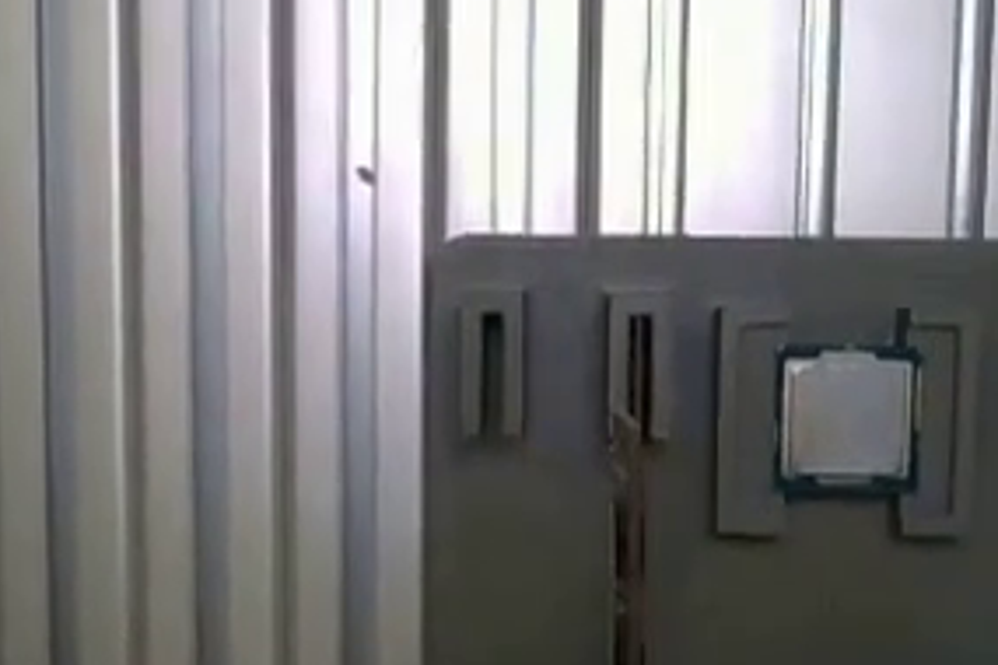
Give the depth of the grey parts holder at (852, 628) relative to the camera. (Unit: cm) 36.2 centimeters
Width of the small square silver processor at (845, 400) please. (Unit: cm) 3.3 centimeters
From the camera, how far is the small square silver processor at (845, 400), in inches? 13.6 inches
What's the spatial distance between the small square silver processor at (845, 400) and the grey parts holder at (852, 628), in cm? 6.2 centimeters
